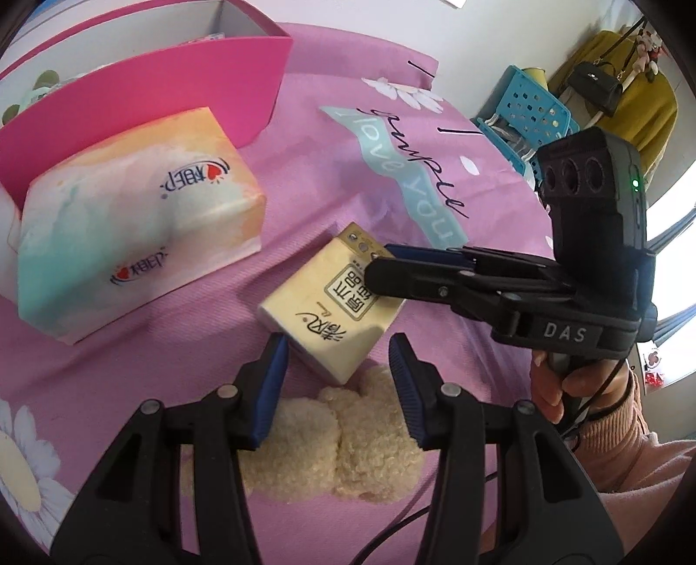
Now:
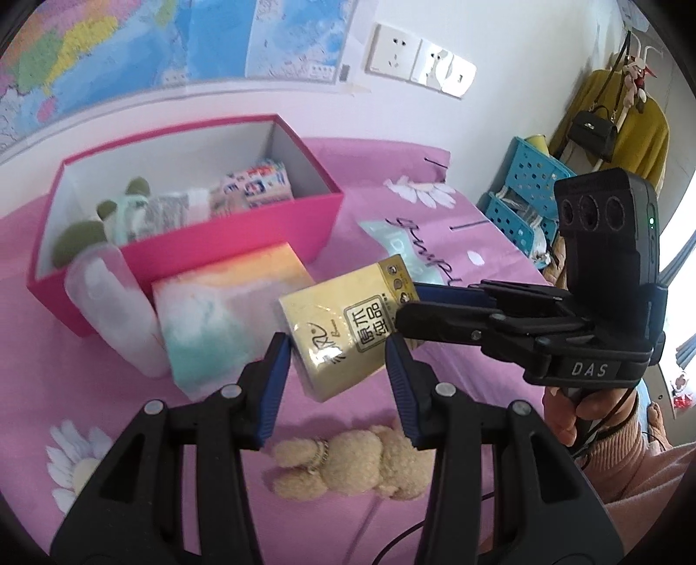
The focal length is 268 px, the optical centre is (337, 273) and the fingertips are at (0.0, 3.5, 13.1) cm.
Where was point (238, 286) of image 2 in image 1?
[118, 160]
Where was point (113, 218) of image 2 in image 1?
out of view
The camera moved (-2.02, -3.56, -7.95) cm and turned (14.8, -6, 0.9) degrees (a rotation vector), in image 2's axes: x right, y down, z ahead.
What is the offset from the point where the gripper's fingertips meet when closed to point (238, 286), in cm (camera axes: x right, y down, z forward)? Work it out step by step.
Match in image 1: (118, 160)
Lens distortion: too large to triangulate
Depth ~ 18.3 cm
Right of the camera ~ -7.1 cm
Down from the camera ~ 0.9 cm
From the fingertips = (right, down, depth) - fingertips = (-7.1, 0.9, 18.3) - (0.0, 3.5, 13.1) = (-7.1, -2.6, 5.2) cm
Would the fingertips close on that exact spot? no
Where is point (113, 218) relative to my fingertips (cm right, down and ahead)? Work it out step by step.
Match in image 1: out of view, so can't triangulate
Depth ~ 17.1 cm
Right of the camera ~ -19.7 cm
Down from the camera ~ -4.9 cm
From the fingertips = (right, down, depth) - fingertips = (-19.7, -4.9, 17.1) - (0.0, 3.5, 13.1) = (-19.7, -8.4, 4.0) cm
Would the fingertips close on that exact spot? no
